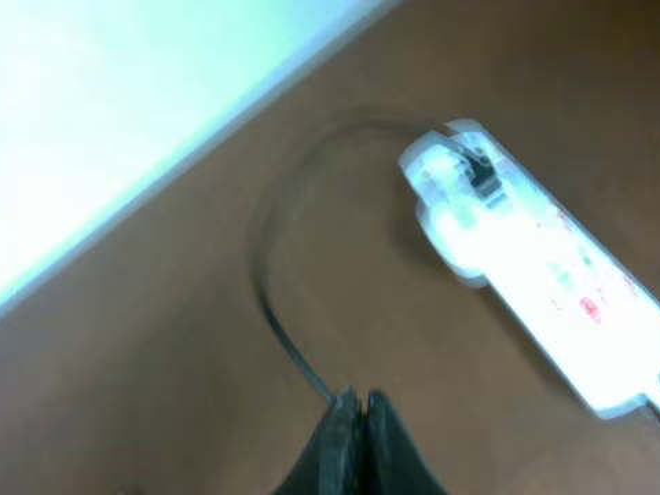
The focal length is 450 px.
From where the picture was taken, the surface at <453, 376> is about 28.9 centimeters away.
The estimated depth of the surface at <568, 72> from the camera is 34.1 centimeters.
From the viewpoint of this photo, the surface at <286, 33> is 44.4 centimeters away.
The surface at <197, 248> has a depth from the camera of 43.2 centimeters.
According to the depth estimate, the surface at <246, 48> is 43.7 centimeters from the camera.
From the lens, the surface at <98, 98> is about 40.8 centimeters away.
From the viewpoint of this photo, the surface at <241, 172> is 44.7 centimeters away.
